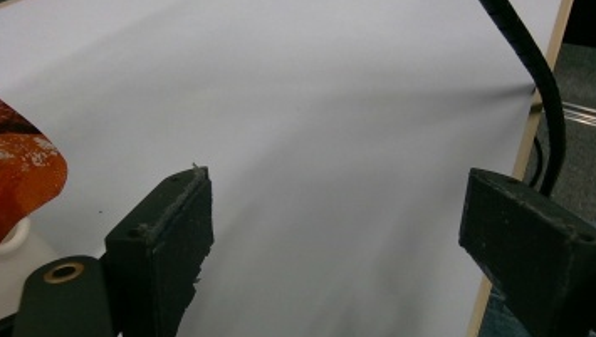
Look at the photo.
nearest pick (pixel x=145, y=277, pixel x=2, y=91) = pixel x=145, y=277
pixel x=422, y=47–pixel x=214, y=59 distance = 16.1 cm
point-to-point distance pixel x=224, y=37–pixel x=450, y=305 = 26.4 cm
